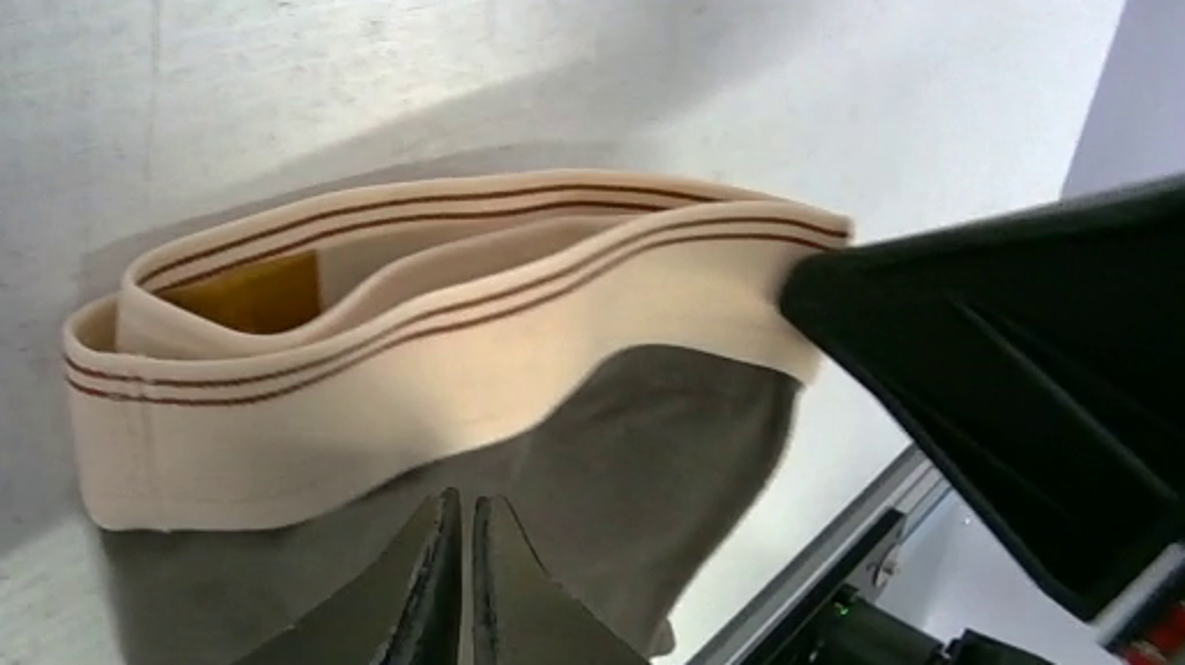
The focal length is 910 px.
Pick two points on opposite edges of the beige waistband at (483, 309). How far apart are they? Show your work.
True span ≈ 13.8 cm
Opposite edges: (75, 424), (829, 213)
Span in the image = √((829 - 75)² + (424 - 213)²) = 783 px
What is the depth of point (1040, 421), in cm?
14.4
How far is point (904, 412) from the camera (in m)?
0.161
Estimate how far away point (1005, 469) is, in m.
0.149
